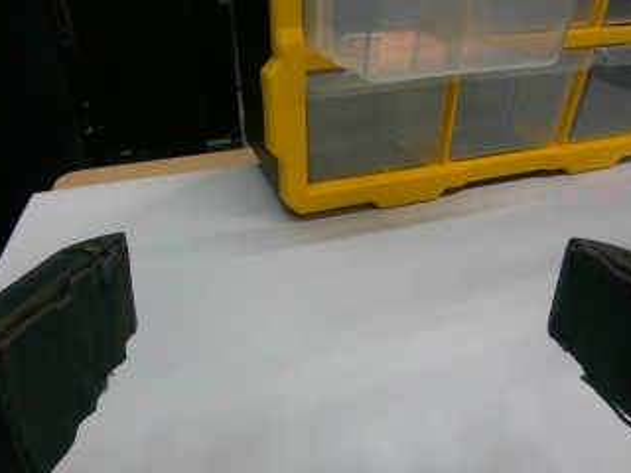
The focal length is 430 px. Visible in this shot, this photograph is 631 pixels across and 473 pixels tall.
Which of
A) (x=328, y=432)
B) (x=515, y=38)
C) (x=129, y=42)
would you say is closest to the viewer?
(x=328, y=432)

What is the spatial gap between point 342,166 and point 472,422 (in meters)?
0.198

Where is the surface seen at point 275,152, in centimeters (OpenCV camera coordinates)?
(-2.8, -5.7, 29.1)

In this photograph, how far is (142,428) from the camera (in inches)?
7.12

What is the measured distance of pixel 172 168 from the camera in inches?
17.88

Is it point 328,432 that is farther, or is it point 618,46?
point 618,46

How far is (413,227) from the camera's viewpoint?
12.59 inches

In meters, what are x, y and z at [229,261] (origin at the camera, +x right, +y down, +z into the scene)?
(-0.058, 0.016, 0.285)

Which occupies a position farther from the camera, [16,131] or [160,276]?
[16,131]

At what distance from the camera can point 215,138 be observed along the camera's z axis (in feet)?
5.692

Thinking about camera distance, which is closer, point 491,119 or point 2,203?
point 491,119

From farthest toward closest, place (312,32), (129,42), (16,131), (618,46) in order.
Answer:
(129,42), (16,131), (618,46), (312,32)

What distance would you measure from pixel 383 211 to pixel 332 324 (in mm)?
132

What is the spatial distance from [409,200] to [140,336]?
0.223 metres

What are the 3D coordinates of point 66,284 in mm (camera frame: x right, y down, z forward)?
(-41, 8, 68)

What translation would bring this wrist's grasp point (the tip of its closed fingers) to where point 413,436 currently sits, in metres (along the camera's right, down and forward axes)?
(0.035, 0.076, 0.065)

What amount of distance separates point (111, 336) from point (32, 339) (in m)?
0.018

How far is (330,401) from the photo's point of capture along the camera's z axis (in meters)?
0.193

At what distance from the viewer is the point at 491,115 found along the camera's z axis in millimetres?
348

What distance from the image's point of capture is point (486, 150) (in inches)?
14.35

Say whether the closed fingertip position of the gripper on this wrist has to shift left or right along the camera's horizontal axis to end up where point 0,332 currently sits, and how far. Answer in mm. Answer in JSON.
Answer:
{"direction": "left", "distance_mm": 48}

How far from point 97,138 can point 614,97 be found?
1717mm

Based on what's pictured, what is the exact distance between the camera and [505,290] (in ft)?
0.847

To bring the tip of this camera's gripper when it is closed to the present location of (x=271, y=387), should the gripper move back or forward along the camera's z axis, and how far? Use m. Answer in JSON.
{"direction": "forward", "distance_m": 0.086}

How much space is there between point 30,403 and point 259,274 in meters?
0.213

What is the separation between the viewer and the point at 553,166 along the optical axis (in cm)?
38.3

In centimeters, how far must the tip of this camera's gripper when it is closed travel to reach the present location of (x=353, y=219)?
21.8
